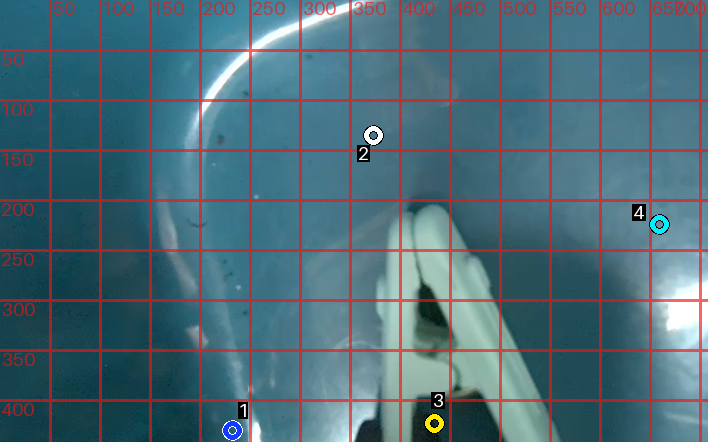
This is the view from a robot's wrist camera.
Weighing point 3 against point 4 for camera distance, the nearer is point 4.
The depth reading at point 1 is 11.0 cm.
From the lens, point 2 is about 8.6 cm away.
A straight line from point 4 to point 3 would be 5.7 cm long.
